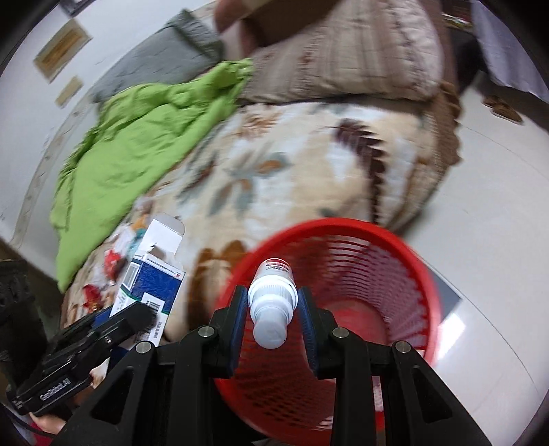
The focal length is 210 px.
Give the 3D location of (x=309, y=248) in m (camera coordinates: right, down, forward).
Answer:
(0.042, 0.013, 0.227)

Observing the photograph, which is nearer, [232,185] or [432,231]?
[232,185]

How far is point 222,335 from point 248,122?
50.2 centimetres

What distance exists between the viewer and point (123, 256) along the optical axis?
412 millimetres

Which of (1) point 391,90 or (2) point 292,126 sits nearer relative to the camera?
(1) point 391,90

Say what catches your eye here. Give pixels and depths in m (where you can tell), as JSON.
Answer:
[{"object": "red mesh wastebasket", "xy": [405, 274]}, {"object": "small white plastic bottle", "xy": [273, 302], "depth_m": 0.105}]

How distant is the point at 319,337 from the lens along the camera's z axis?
3.10 inches

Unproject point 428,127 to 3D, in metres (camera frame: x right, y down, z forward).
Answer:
(0.267, -0.187, 0.247)

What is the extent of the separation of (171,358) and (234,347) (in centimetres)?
2.7

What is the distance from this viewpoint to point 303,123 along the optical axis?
0.345 m

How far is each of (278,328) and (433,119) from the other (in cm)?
40.6

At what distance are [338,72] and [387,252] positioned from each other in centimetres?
33.0

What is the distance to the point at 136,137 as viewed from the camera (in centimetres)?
63.4

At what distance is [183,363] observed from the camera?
0.061 metres

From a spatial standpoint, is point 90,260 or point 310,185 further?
point 90,260

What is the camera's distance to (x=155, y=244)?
0.157 meters

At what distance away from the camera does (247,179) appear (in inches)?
12.94

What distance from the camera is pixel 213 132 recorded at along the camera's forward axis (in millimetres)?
601
